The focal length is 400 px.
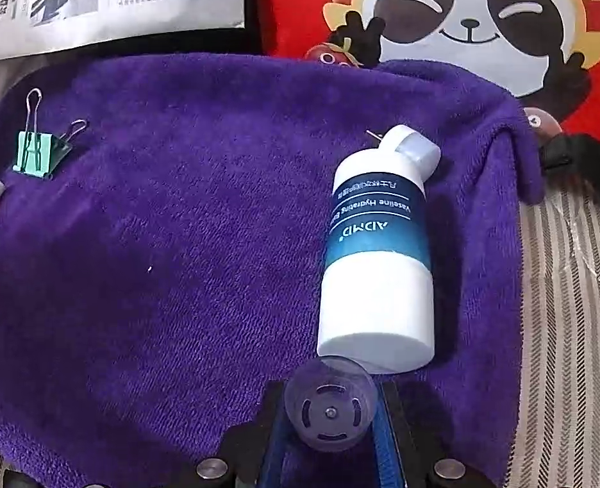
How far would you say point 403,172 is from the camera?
13.8cm

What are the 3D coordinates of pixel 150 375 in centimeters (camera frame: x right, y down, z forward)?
(-5.5, 4.6, 13.1)

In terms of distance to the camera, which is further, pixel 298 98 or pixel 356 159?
pixel 298 98

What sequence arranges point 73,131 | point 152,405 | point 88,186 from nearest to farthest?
point 152,405 < point 88,186 < point 73,131

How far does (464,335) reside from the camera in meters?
0.119

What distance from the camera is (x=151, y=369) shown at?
0.433 feet

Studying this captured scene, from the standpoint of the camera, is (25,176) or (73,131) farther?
(73,131)

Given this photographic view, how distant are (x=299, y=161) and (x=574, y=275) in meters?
0.143

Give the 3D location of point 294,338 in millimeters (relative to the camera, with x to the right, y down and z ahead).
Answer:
(-2, 33, 137)

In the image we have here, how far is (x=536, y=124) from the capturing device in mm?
183

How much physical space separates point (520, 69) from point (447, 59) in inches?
1.53

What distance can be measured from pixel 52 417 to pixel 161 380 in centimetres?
5.1

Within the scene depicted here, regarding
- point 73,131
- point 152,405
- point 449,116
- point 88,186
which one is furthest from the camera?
point 73,131

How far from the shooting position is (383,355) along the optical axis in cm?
10.9

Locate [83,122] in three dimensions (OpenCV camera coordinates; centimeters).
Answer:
(-14.6, -8.5, 22.9)

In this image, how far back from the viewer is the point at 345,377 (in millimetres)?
110

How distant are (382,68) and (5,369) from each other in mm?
230

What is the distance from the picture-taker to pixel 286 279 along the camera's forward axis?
0.151 meters

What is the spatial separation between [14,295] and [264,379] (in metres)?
0.133

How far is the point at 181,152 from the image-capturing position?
202mm

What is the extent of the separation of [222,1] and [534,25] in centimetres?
15.7

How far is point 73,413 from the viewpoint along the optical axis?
122 millimetres

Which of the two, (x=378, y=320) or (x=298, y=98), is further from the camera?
(x=298, y=98)
